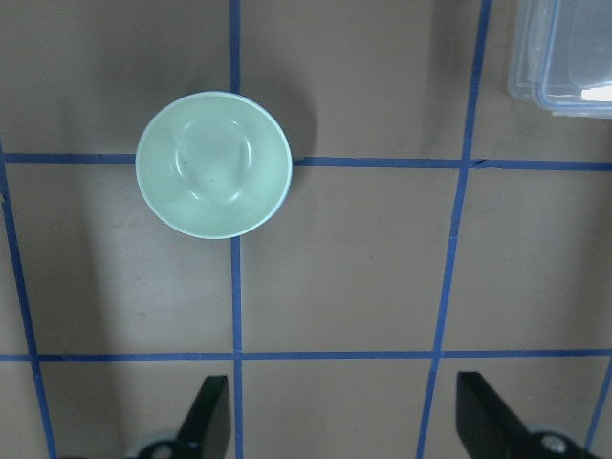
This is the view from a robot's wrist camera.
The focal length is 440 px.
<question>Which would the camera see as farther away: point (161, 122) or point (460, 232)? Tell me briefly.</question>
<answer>That's point (460, 232).</answer>
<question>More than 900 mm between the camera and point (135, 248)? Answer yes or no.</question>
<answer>No</answer>
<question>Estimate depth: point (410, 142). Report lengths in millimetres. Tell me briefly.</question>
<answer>I'd say 471 mm.</answer>
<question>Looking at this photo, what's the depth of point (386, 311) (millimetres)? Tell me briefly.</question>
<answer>532 mm from the camera.</answer>
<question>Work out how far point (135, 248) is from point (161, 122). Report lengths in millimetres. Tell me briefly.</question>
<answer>It's about 170 mm.</answer>
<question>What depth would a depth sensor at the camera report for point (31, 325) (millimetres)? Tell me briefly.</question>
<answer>Looks like 511 mm.</answer>
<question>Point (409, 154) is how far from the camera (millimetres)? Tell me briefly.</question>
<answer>It's about 474 mm away.</answer>
